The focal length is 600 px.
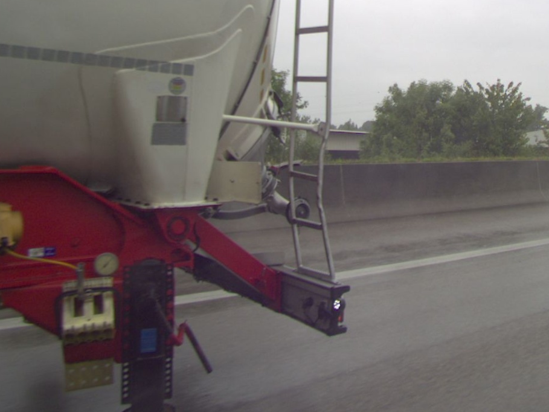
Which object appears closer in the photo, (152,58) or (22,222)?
(152,58)

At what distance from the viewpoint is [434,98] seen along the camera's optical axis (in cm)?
2716

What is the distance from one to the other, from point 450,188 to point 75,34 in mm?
12185

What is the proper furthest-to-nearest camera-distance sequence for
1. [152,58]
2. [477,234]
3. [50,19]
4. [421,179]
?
[421,179], [477,234], [152,58], [50,19]

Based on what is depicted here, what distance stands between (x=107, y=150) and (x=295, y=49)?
104cm

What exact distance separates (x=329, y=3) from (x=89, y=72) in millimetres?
1356

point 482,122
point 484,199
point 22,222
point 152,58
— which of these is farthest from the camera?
point 482,122

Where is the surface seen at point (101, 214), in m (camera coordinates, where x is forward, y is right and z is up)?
(2.94, -0.79, -0.03)

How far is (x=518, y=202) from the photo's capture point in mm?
14615

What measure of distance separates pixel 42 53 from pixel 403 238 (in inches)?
300

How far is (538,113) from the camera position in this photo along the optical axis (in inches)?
1012

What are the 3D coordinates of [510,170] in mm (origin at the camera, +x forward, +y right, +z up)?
(14867, 6123, 846)

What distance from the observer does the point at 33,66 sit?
2.46m

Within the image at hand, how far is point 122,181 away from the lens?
116 inches

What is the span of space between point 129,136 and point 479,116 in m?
24.1

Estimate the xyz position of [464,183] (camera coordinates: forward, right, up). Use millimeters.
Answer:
(13868, 4525, 506)

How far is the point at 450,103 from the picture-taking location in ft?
84.8

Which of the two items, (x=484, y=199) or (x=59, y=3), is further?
(x=484, y=199)

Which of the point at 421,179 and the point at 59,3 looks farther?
the point at 421,179

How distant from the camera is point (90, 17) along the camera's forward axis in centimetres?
249

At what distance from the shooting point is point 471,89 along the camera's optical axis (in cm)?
2626

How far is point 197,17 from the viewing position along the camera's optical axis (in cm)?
274

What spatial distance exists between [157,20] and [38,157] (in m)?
0.74
